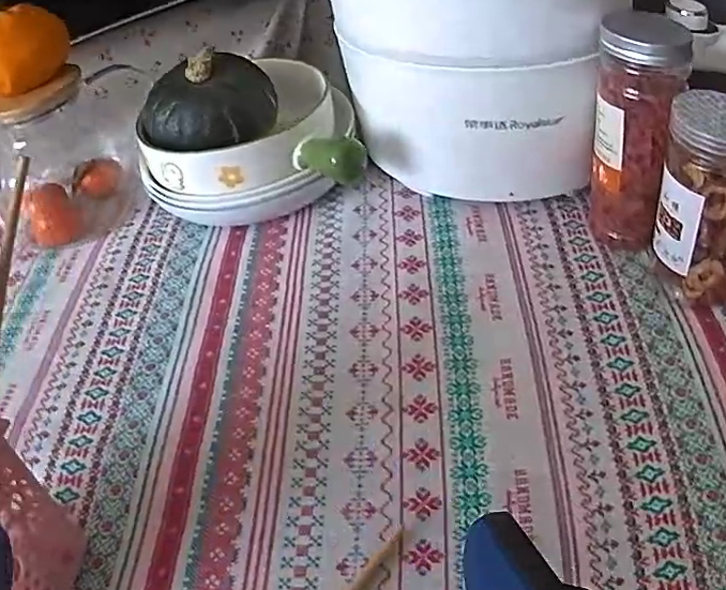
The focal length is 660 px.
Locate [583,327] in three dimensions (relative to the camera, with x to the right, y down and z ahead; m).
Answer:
(0.131, 0.017, 0.376)

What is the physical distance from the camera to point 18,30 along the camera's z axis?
0.41 m

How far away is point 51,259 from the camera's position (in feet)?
1.60

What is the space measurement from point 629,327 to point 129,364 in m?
0.31

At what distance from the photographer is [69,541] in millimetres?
286

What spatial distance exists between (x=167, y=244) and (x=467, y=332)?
0.778ft

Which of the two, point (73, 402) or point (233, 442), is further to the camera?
point (73, 402)

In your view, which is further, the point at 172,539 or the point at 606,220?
the point at 606,220

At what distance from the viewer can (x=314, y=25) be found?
0.69 meters

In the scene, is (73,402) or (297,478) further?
(73,402)

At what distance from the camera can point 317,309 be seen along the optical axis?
1.350ft

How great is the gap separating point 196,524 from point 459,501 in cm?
13.1

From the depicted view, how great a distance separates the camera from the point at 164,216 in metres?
0.51

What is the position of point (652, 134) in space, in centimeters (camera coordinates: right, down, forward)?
(17.4, -9.5, 35.7)

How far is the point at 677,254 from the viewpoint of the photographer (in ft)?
1.18

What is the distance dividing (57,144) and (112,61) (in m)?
0.18

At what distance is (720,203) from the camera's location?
1.080ft

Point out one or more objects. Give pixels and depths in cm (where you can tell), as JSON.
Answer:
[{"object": "dark squash", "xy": [225, 127], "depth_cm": 44.3}, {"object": "white pot", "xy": [483, 75], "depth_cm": 38.4}, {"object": "pink perforated basket", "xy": [20, 533]}, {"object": "orange", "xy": [21, 53], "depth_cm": 41.8}]
